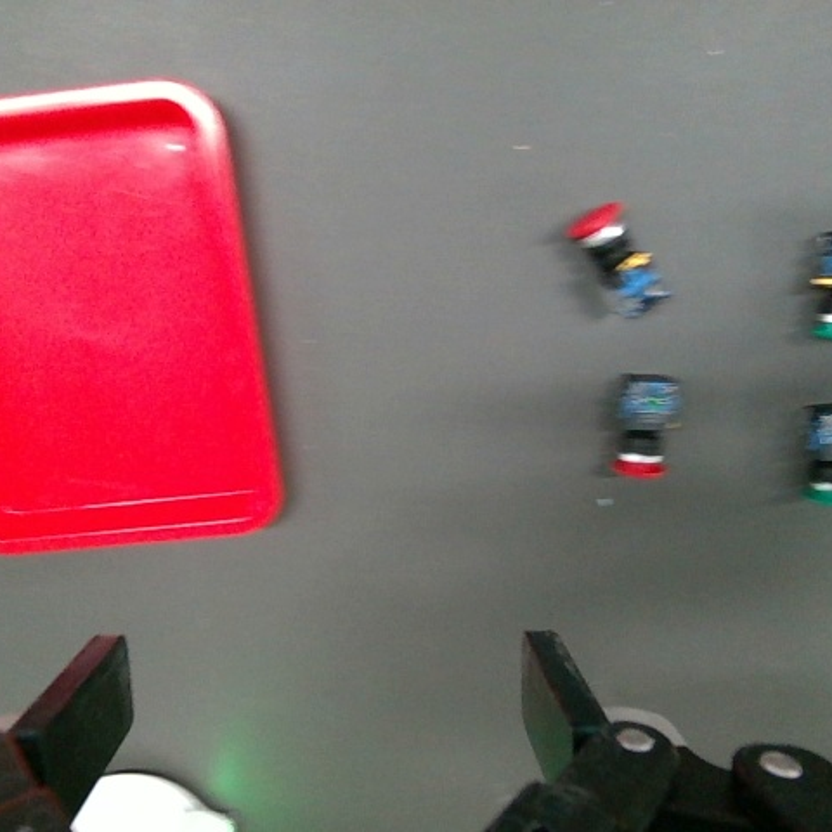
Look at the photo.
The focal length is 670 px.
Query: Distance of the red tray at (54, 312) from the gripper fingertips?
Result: 0.440 metres away.
